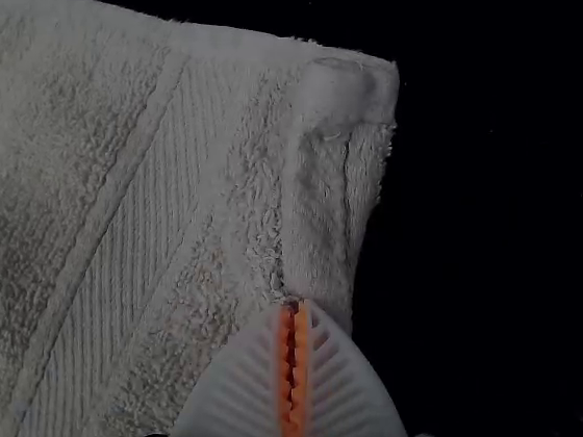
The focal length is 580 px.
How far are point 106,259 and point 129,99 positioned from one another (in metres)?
0.042

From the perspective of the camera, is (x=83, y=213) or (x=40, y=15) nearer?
(x=83, y=213)

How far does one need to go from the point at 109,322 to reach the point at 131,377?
14mm

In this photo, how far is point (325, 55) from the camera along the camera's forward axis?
0.137 meters

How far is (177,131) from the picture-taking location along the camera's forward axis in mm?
137

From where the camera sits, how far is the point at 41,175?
0.137m

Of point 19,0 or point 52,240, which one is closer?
point 52,240

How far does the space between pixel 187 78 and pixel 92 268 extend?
0.053 meters

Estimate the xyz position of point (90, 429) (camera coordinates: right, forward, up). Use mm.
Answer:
(-46, 117, -49)

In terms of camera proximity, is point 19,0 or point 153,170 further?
point 19,0

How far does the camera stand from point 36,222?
133 millimetres

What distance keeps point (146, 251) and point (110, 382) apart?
3.2cm

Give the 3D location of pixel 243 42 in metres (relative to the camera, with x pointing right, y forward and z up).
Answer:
(-0.012, 0.142, 0.045)

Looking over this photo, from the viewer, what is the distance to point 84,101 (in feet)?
0.465

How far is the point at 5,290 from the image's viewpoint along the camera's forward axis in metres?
0.129

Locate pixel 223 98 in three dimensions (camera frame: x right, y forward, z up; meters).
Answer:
(-0.017, 0.138, 0.030)

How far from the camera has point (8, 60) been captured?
0.153 m

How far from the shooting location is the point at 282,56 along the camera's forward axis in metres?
0.139

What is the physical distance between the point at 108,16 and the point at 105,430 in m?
0.113

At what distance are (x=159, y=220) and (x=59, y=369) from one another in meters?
0.044

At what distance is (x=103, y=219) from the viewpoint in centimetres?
13.1
